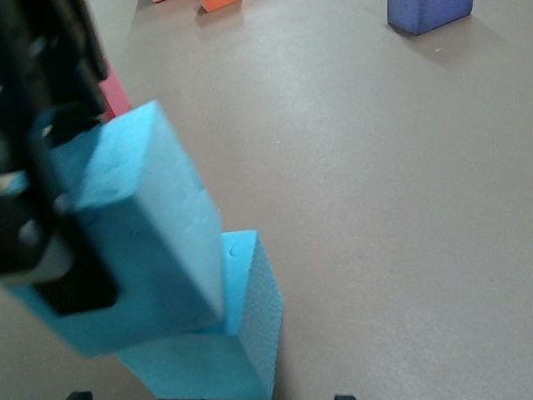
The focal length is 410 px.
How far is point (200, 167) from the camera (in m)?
0.35
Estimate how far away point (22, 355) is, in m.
0.26
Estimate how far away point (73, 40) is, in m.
0.13
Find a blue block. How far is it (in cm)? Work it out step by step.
Location: (416, 16)
Edge pixels: (387, 17), (461, 17)
Size in pixels = 461 - 387 = 74 px
Actual size ≈ 7.2 cm
Distance from the camera = focal length × actual size / size in pixels = 410 × 7.2 / 74 = 39.9 cm
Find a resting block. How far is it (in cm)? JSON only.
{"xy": [224, 361], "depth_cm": 17.2}
